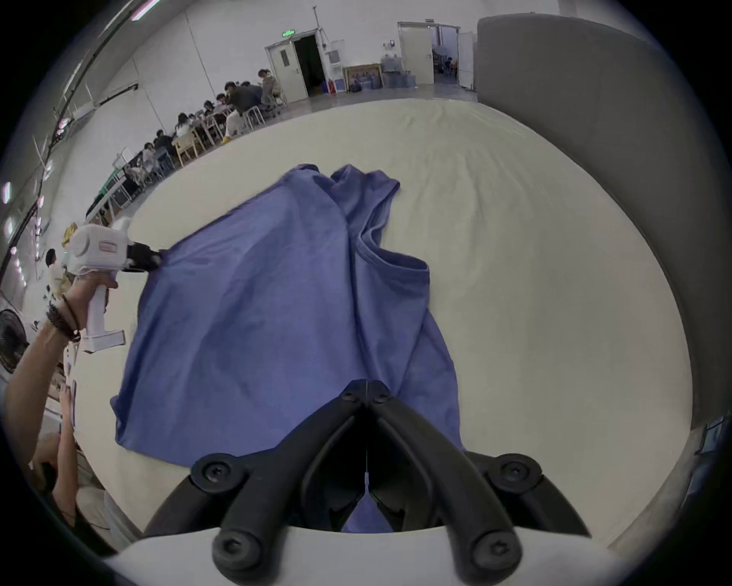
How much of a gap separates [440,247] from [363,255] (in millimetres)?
91

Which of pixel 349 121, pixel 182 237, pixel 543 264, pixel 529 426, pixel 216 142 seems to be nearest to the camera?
pixel 529 426

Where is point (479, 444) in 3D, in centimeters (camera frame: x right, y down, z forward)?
(9.2, 12.2, 13.2)

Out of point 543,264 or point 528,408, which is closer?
point 528,408

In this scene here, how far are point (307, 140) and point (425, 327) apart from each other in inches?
23.86

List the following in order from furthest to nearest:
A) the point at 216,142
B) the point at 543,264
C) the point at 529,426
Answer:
the point at 216,142 > the point at 543,264 > the point at 529,426

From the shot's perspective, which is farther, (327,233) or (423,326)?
(327,233)

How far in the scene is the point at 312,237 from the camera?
0.25 meters

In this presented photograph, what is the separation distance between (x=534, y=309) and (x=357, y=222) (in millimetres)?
225

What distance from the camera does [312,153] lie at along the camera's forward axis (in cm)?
43.3

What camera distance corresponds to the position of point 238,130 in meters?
3.06

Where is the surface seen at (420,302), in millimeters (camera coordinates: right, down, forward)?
(50, 8, 193)

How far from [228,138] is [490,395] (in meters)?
5.11

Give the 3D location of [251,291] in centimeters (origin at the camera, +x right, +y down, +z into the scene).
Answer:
(-12.8, -0.2, 22.1)

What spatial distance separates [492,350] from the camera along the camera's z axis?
0.17 m

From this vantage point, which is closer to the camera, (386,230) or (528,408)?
(528,408)

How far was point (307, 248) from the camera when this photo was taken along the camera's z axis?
23.9cm

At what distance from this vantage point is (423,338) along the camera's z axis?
7.25 inches

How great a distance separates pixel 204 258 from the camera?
0.28m

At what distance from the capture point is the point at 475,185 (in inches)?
11.53

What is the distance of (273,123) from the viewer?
10.142 feet

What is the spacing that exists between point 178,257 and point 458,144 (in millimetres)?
612

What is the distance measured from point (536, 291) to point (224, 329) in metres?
0.35
